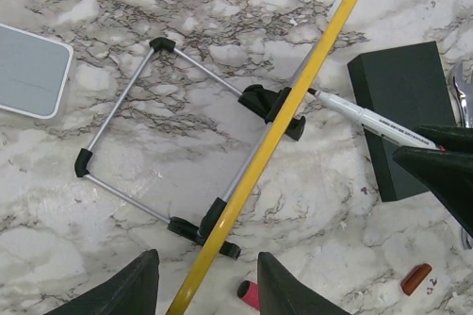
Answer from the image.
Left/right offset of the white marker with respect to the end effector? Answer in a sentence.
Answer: The arm's lateral step to align the jaws with the white marker is 0.098 meters right.
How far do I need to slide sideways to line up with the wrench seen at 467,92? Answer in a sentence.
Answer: The left/right displacement of the wrench seen at 467,92 relative to the tool tip is 0.296 meters right.
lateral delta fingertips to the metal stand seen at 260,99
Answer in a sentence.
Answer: Measured sideways from the fingers, the position of the metal stand is 0.043 meters right.
